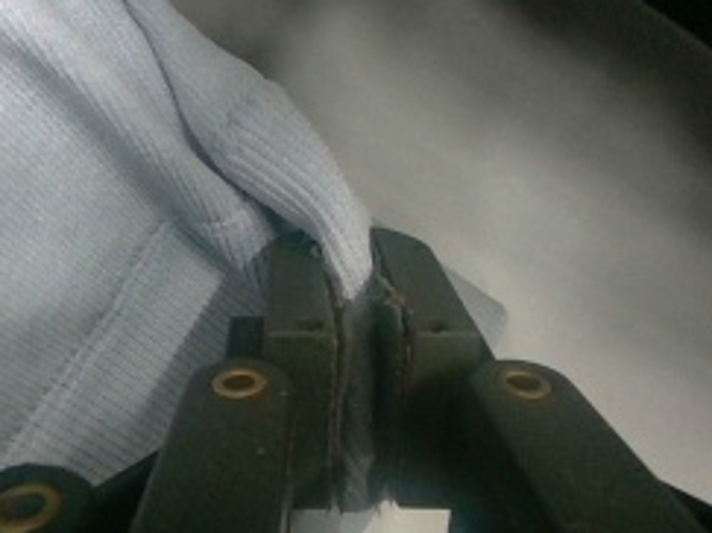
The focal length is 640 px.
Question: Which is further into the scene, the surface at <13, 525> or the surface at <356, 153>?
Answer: The surface at <356, 153>.

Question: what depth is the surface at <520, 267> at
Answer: 6.0 inches.

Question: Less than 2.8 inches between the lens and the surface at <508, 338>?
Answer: Nope.

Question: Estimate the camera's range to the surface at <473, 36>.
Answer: 6.6 inches.

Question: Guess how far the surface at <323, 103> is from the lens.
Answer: 6.0 inches.

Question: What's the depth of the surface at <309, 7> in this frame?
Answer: 6.3 inches.

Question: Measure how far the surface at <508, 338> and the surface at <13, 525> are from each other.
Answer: 4.4 inches.

